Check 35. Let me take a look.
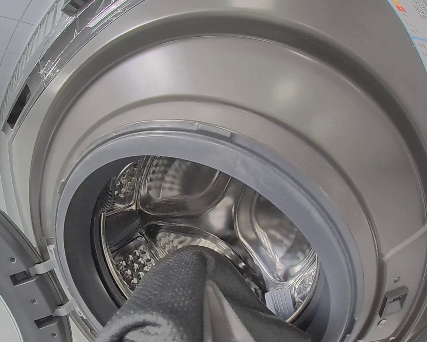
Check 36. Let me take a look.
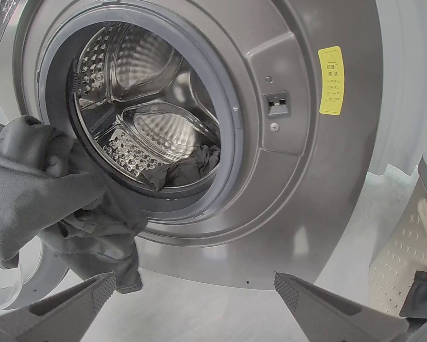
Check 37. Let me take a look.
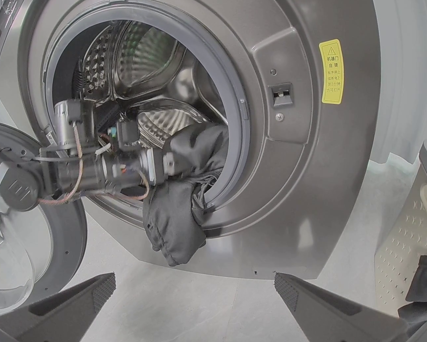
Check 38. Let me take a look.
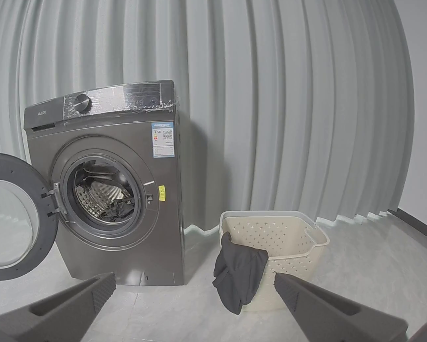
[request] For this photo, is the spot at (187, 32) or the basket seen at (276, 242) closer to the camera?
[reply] The basket seen at (276, 242)
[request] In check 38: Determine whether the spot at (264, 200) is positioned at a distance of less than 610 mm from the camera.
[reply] No
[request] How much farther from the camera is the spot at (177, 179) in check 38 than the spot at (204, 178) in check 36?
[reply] 244 mm
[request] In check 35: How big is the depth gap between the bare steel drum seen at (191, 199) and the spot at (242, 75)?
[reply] Approx. 324 mm
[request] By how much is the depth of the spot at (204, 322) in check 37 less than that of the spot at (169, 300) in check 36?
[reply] 60 mm
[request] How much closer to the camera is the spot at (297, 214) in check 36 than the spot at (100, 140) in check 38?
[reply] 277 mm
